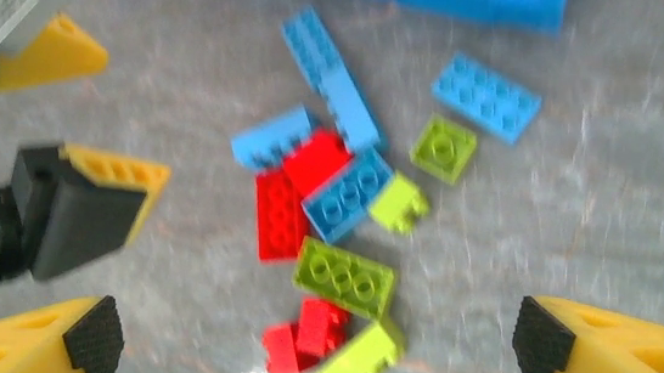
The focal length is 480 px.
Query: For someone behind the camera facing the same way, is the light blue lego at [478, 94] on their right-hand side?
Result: yes
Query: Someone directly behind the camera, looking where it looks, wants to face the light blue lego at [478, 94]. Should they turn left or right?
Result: right
